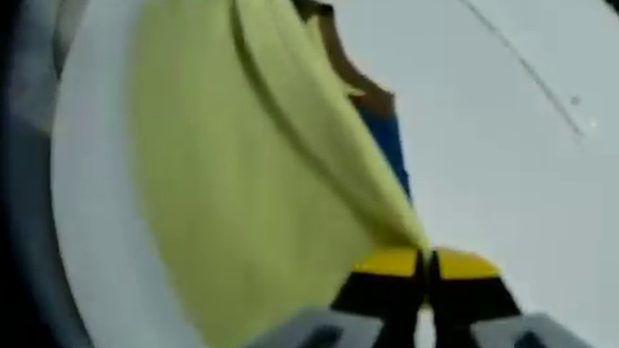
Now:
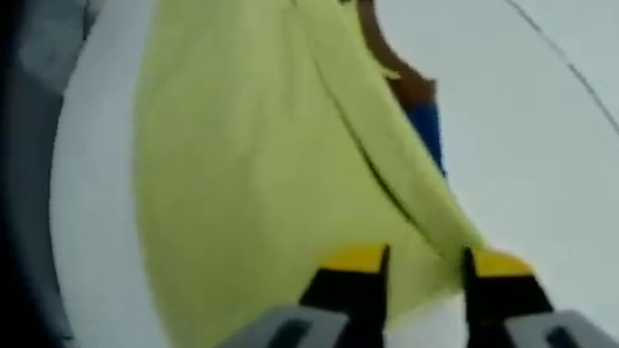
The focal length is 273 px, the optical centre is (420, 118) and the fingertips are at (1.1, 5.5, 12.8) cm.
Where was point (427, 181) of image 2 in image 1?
[389, 193]
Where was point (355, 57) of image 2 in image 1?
[318, 75]
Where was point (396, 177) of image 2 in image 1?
[361, 192]
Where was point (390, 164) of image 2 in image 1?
[355, 180]
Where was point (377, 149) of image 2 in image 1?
[342, 166]
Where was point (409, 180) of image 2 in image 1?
[373, 194]
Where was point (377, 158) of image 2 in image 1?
[343, 175]
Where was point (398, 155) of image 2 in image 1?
[362, 171]
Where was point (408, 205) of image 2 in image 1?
[372, 216]
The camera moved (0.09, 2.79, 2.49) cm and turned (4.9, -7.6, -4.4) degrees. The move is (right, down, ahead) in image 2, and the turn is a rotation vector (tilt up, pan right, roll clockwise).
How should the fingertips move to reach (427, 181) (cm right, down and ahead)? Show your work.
In image 1: (389, 193)
Lens distortion: small
With the camera's turn undone = (389, 193) rotated by (-4.9, 7.6, 4.4) degrees = (418, 217)
Disparity in y = 217 - 181 = 36 px
Pixels from centre = 217 - 118 = 99 px
Depth = (focal length * move down - pixels from centre * move ahead) / disparity = (273 * 2.79 - 99 * 2.49) / 36 = (761.67 - 246.51) / 36 = 515.16 / 36 = 14.3 cm
Right of the camera = (x - centre x) * depth / focal length = (427 - 420) * 14.3 / 273 = 0.4 cm
Down from the camera = (y - centre y) * depth / focal length = (181 - 118) * 14.3 / 273 = 3.3 cm
Offset = (right, down, depth) - fingertips = (0.4, 3.3, 14.3) - (1.1, 5.5, 12.8) = (-0.7, -2.2, 1.5) cm
Between the fingers? no
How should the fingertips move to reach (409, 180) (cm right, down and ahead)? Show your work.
In image 1: (373, 194)
Lens distortion: small
With the camera's turn undone = (373, 194) rotated by (-4.9, 7.6, 4.4) degrees = (402, 216)
Disparity in y = 216 - 180 = 36 px
Pixels from centre = 216 - 118 = 98 px
Depth = (focal length * move down - pixels from centre * move ahead) / disparity = (273 * 2.79 - 98 * 2.49) / 36 = (761.67 - 244.02) / 36 = 517.65 / 36 = 14.4 cm
Right of the camera = (x - centre x) * depth / focal length = (409 - 420) * 14.4 / 273 = -0.6 cm
Down from the camera = (y - centre y) * depth / focal length = (180 - 118) * 14.4 / 273 = 3.3 cm
Offset = (right, down, depth) - fingertips = (-0.6, 3.3, 14.4) - (1.1, 5.5, 12.8) = (-1.7, -2.2, 1.6) cm
Between the fingers? no
